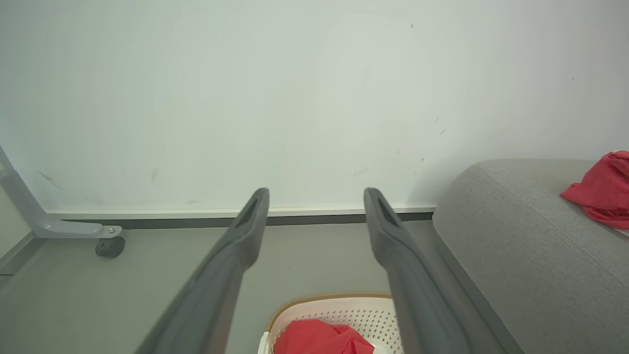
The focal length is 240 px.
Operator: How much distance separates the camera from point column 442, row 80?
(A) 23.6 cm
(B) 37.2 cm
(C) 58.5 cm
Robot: C
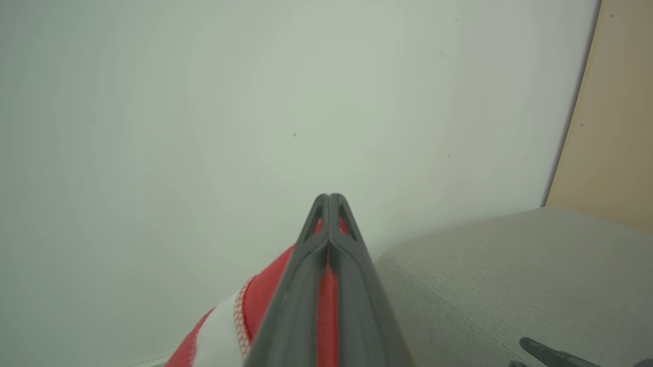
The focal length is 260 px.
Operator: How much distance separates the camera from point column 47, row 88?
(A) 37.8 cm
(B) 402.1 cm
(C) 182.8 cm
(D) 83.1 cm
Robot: A
